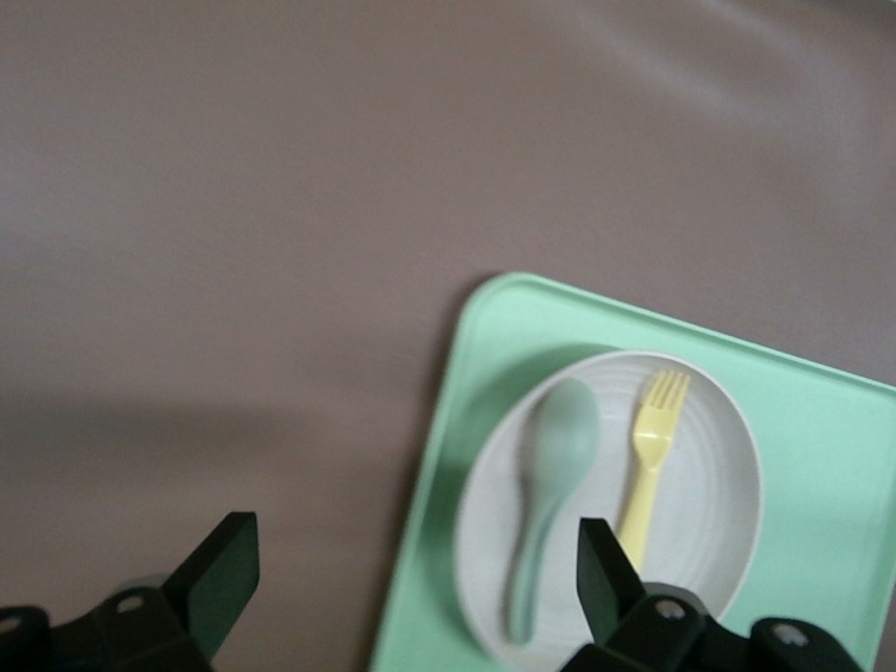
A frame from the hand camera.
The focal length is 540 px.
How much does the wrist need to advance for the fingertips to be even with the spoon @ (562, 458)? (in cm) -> 12.2 cm
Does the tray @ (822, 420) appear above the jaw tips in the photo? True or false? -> true
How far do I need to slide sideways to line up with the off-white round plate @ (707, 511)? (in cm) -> right by 16.9 cm
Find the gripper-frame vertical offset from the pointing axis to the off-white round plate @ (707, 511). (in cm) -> down by 5.8 cm
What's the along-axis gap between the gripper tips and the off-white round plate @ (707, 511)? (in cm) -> 16.8 cm
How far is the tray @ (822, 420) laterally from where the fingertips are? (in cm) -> right by 26.6 cm
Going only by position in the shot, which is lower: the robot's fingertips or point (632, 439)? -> the robot's fingertips
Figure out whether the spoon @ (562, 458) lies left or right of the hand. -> right
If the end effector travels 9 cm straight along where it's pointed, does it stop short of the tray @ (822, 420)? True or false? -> true
